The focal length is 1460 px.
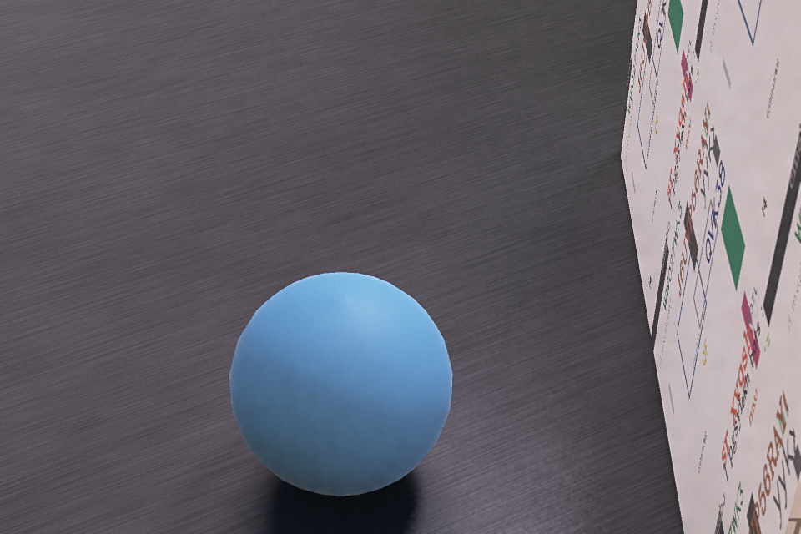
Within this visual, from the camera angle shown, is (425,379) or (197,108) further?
(197,108)

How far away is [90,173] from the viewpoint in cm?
58.1

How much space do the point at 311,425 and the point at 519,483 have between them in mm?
80

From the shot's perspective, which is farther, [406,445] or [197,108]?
[197,108]

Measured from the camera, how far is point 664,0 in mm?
491

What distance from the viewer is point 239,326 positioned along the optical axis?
0.508 metres

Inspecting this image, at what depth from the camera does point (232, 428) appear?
1.539 ft

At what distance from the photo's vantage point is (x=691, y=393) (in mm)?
428

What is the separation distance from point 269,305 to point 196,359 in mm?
78

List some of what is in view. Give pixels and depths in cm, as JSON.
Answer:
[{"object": "ball", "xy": [340, 384], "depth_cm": 40.4}]

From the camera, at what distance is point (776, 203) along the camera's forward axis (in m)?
0.330

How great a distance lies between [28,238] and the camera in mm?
547

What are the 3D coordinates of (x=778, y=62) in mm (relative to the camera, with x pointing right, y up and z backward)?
(86, 47, -332)

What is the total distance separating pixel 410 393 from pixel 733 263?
98 mm

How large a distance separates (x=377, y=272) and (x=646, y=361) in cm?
10.4

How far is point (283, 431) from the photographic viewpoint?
0.410 m

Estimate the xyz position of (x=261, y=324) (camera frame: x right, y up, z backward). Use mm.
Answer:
(-40, -17, -420)
